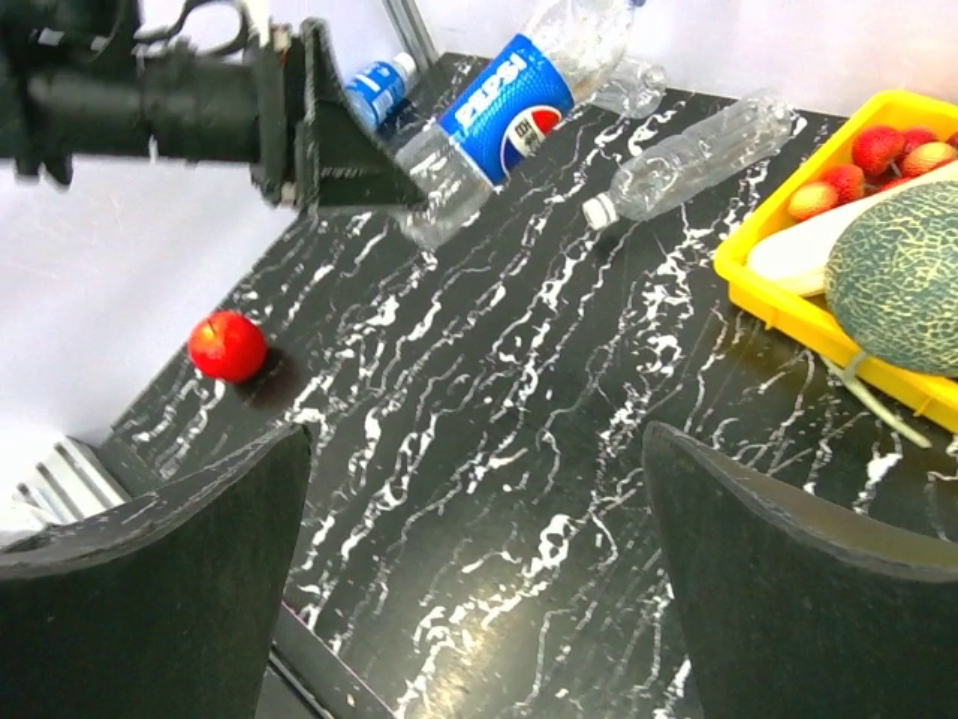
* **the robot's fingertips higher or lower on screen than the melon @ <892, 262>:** lower
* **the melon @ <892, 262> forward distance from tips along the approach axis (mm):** 180
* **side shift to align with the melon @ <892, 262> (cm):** right by 24
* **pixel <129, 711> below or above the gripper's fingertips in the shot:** below
